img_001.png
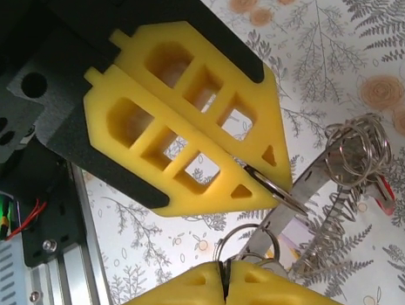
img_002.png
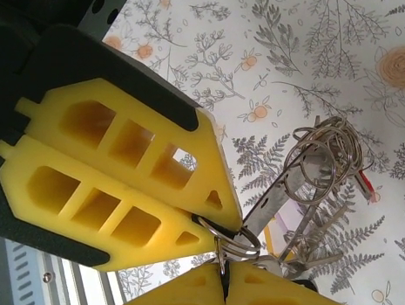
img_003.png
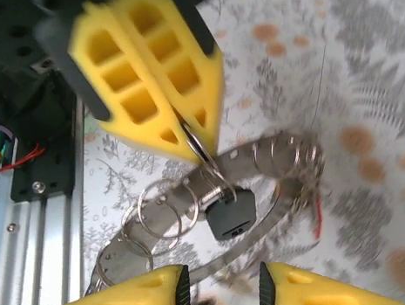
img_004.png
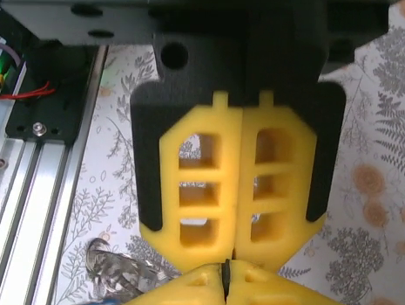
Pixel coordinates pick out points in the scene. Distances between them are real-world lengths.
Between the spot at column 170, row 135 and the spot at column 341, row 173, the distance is 34.7 centimeters.
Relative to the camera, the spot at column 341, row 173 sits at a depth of 38.5 centimeters.
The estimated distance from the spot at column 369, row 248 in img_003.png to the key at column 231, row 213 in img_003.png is 24.8 centimeters.
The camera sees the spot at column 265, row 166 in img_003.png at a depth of 14.0 centimeters.
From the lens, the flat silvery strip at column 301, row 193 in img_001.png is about 11.2 centimeters away.
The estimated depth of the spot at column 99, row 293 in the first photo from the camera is 33.2 centimeters.
